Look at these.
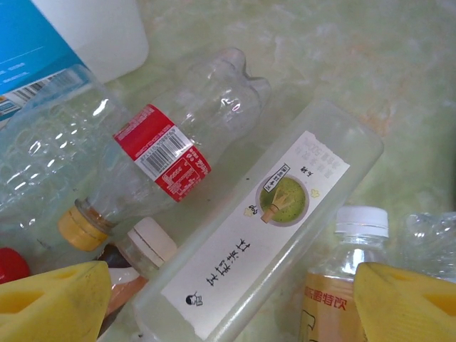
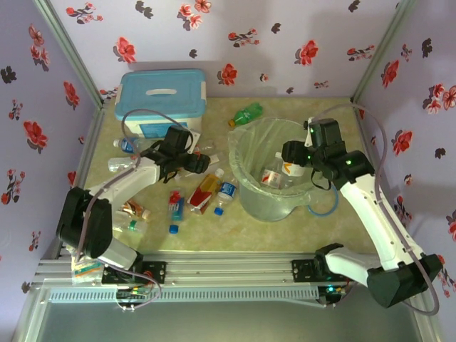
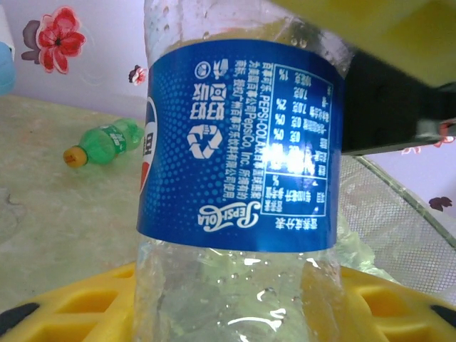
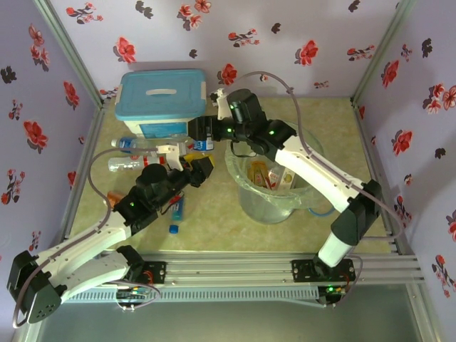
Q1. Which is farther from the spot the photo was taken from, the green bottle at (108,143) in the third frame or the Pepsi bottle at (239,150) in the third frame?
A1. green bottle

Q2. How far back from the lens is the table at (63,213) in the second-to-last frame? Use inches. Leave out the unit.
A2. 15.0

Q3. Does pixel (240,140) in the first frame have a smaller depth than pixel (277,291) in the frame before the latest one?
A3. no

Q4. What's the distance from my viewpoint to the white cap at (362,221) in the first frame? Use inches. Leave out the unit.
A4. 6.8

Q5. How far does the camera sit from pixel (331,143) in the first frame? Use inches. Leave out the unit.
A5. 6.4

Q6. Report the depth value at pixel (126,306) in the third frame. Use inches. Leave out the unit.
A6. 2.5

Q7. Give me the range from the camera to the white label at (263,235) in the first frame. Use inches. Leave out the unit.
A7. 5.9

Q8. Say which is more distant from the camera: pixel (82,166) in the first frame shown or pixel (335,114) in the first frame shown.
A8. pixel (82,166) in the first frame shown

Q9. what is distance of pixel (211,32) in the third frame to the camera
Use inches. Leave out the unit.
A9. 2.4

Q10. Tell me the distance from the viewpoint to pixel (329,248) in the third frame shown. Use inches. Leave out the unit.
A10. 2.6

